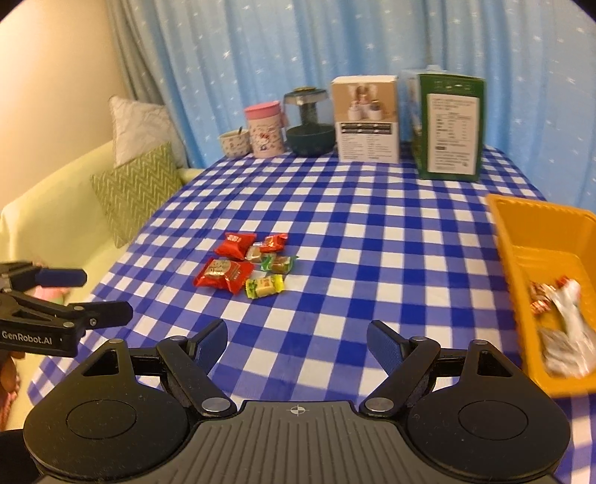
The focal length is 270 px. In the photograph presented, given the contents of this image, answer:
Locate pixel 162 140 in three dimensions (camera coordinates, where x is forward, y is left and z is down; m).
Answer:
(1.187, 0.656, -0.578)

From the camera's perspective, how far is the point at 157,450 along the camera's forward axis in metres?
0.039

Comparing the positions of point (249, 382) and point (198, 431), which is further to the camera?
point (249, 382)

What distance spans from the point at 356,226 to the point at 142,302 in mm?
321

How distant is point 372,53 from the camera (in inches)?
25.94

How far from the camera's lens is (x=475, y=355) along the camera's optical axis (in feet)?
0.234

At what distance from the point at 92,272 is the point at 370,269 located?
1.235 metres

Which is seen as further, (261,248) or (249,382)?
(261,248)

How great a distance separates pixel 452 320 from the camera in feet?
0.817

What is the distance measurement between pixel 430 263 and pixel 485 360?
265 mm

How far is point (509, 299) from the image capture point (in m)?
0.246

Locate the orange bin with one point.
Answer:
[510, 238]

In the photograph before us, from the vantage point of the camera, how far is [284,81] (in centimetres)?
82.5

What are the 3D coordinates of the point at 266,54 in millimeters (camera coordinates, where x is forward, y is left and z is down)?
(783, 101, -706)

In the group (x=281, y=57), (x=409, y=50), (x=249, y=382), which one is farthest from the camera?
(x=281, y=57)

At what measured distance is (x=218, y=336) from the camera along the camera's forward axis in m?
0.110

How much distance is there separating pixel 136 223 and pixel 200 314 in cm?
102.4

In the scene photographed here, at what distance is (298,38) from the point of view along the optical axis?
2.252ft
